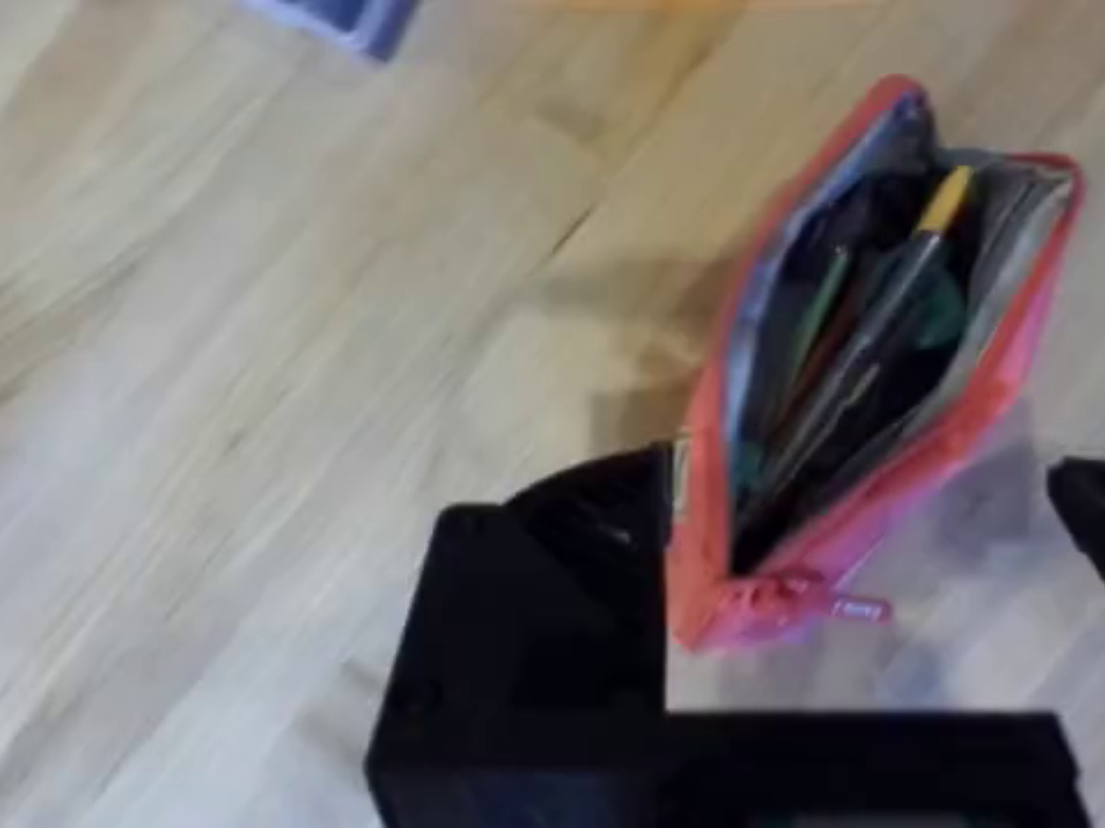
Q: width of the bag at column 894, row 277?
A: 9.4 cm
